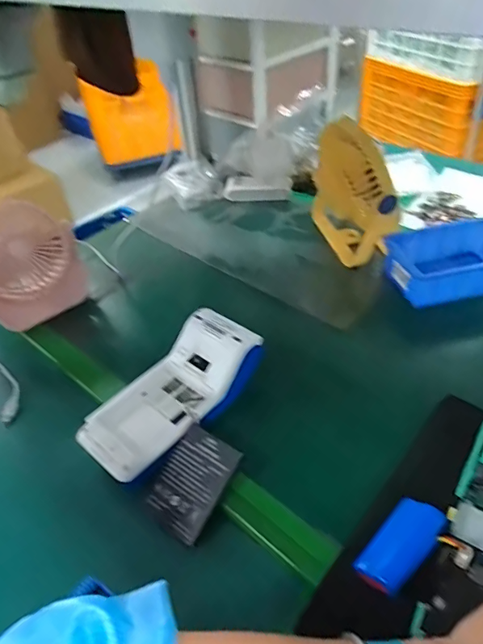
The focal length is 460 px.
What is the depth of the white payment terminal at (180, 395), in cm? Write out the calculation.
Edge pixels: (102, 468), (245, 327)
Physical size: about 19.7 cm
Apparent size = sqrt((245 - 102)^2 + (468 - 327)^2) = 201 px
Depth = focal length * physical size / apparent size = 460 * 19.7 / 201 = 45.1 cm
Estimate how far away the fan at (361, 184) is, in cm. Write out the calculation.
Edge pixels: (325, 126), (371, 258)
Physical size: about 18.6 cm
Apparent size = sqrt((371 - 325)^2 + (258 - 126)^2) = 140 px
Depth = focal length * physical size / apparent size = 460 * 18.6 / 140 = 61.1 cm
